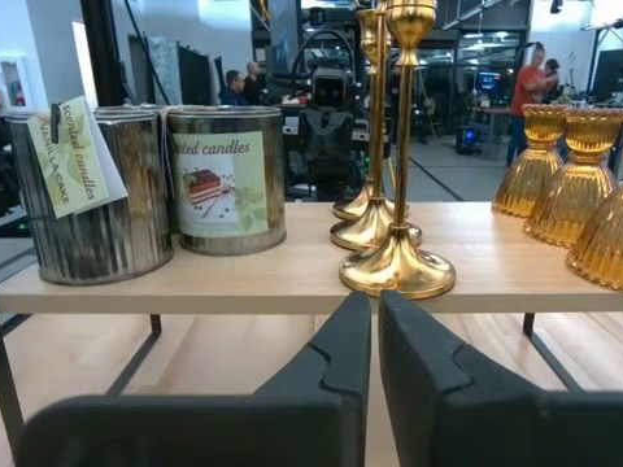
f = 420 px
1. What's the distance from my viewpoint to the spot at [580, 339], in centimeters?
42.8
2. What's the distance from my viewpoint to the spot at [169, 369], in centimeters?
40.7
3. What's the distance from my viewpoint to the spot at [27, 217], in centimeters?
24.9
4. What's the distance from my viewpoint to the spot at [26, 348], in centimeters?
44.9
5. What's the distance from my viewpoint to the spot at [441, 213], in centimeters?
37.1
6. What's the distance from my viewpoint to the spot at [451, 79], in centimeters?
501.3
